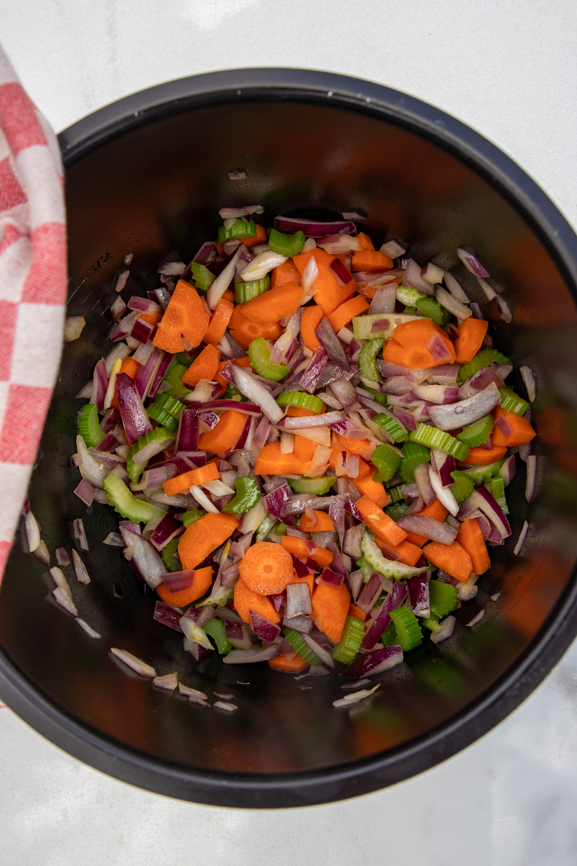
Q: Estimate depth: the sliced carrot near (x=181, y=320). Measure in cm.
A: Estimated at 26.4 cm.
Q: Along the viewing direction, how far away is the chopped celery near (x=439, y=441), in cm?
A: The camera is 25.9 cm from the chopped celery near (x=439, y=441).
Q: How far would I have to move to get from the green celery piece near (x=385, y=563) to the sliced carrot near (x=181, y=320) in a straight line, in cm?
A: 11.8 cm or so.
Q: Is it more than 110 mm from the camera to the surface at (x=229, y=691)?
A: Yes.
